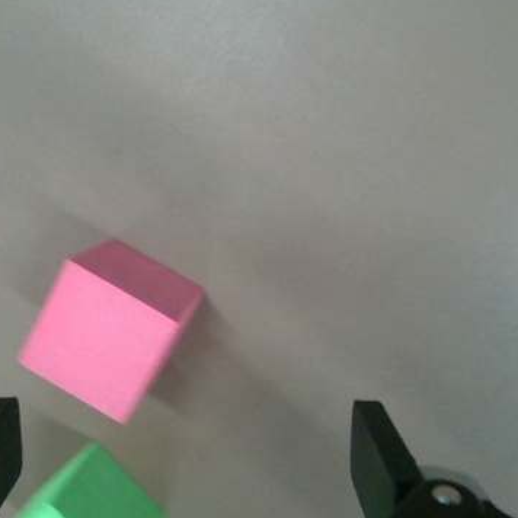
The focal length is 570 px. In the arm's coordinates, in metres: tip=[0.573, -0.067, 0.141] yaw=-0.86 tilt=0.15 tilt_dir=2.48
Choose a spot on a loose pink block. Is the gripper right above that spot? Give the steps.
Loose pink block: pixel (112, 331)
Going straight down, the gripper lands at: (243, 304)
Gap right in the image ≈ -0.054 m
Gap up in the image ≈ 0.002 m
Image right, in the arm's axes = (cos(yaw), sin(yaw)) = (cos(-0.86), sin(-0.86)) = (0.652, -0.758)
Image up, in the arm's axes = (-sin(yaw), cos(yaw)) = (0.758, 0.652)
Move = gap right · image right + gap up · image up = -0.054 · (0.652, -0.758) + 0.002 · (0.758, 0.652) = (-0.034, 0.042) m
Target = tip + move = (0.573, -0.067) + (-0.034, 0.042) = (0.539, -0.025) m
Distance to move = √((-0.034)² + 0.042²) = 0.054 m
Lined up (within 0.02 m)? 0.054 ≥ 0.02, so no
